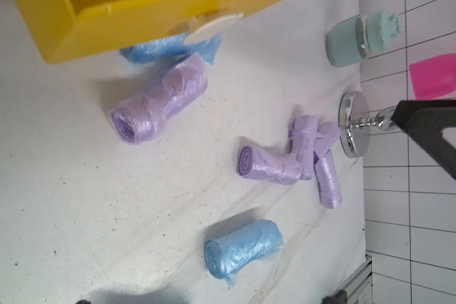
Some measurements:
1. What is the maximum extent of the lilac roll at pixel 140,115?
Somewhere around 10.5 cm.
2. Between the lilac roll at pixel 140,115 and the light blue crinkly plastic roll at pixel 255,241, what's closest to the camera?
Pretty sure it's the lilac roll.
